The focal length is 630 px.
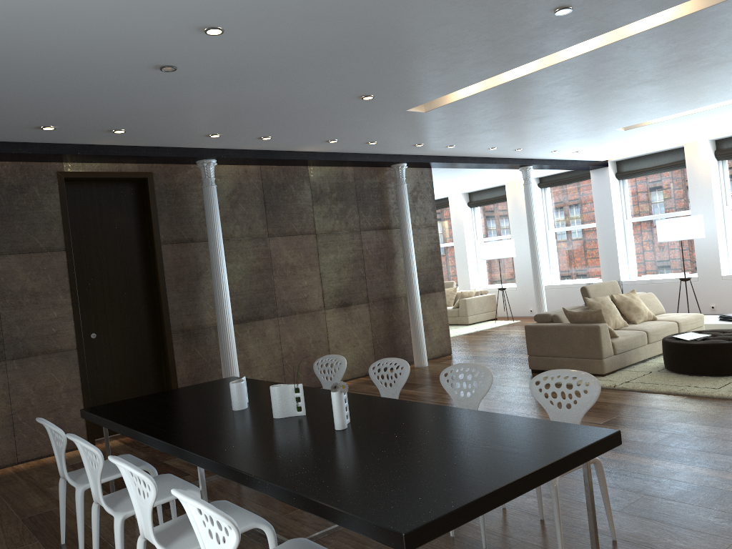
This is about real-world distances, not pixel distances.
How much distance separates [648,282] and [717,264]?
1.26 m

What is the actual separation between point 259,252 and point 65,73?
3831mm

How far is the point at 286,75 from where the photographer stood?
4.75 meters

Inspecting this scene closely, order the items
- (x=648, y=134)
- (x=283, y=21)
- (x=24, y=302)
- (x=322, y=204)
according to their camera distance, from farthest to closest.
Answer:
(x=648, y=134) > (x=322, y=204) > (x=24, y=302) > (x=283, y=21)

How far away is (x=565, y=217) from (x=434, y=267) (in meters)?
5.06

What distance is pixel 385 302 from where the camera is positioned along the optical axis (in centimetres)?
903

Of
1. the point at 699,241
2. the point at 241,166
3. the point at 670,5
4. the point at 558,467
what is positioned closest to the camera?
the point at 558,467

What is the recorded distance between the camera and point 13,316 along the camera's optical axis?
20.0ft

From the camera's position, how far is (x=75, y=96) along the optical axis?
468 centimetres

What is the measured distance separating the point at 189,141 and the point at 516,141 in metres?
4.56

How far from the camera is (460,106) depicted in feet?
20.9

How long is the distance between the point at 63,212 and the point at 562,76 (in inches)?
197

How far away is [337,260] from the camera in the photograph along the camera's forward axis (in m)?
8.54

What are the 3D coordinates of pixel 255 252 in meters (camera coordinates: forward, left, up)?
(7.77, 1.35, 0.27)

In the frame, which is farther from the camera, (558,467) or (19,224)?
(19,224)

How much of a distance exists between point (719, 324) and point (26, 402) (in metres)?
8.52

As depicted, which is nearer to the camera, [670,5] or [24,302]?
[670,5]

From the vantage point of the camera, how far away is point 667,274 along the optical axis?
38.7 ft

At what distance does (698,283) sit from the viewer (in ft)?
36.4

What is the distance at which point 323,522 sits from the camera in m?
3.82

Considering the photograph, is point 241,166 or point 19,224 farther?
point 241,166

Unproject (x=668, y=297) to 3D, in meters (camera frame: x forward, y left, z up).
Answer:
(11.53, -5.51, -0.41)

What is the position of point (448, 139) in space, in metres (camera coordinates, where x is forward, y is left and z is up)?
(8.10, -1.05, 1.72)
